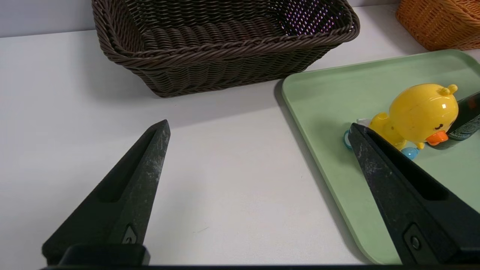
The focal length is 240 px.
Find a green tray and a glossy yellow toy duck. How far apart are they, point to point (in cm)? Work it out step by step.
Green tray: pixel (332, 96), depth ≈ 36.1 cm
Glossy yellow toy duck: pixel (420, 117), depth ≈ 22.0 cm
Gap in the image plane ≈ 5.1 cm
Depth gap = 36.1 − 22.0 = 14.1 cm
Distance = √(gap in the image plane² + depth gap²) = √(5.1² + 14.1²) = 15.0 cm
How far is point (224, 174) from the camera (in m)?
0.282
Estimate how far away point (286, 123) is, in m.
0.329
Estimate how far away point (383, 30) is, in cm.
47.3
